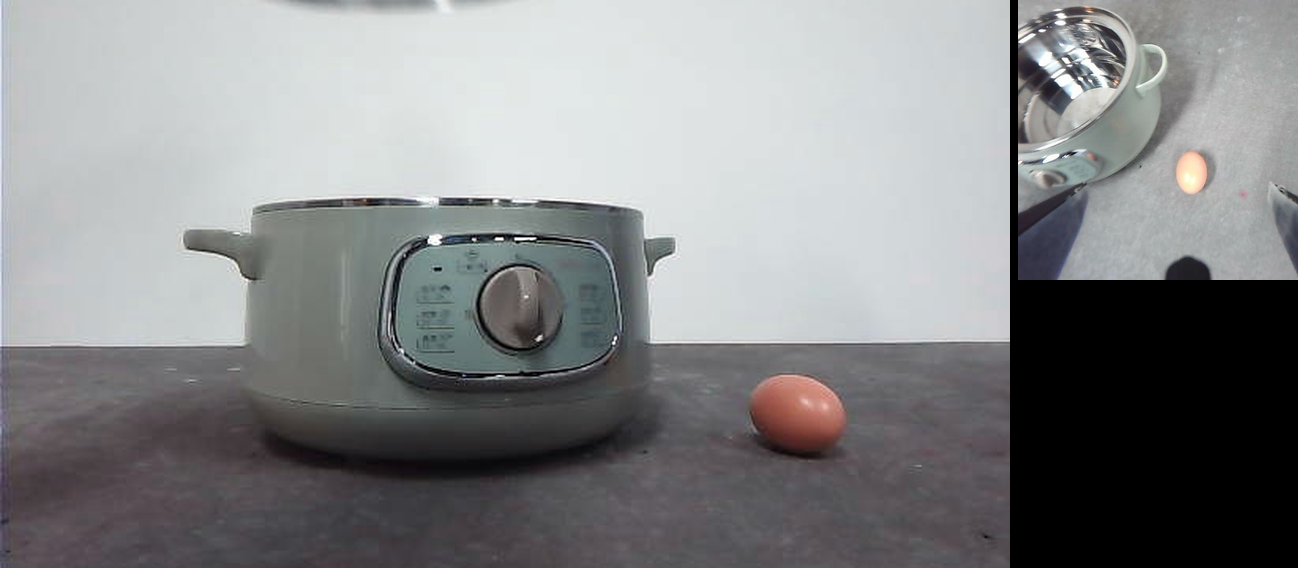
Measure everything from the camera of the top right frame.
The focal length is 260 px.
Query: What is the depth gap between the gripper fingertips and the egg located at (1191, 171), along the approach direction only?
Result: That'd be 0.195 meters.
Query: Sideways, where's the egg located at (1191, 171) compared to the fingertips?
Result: 0.009 meters right to line up with the egg located at (1191, 171).
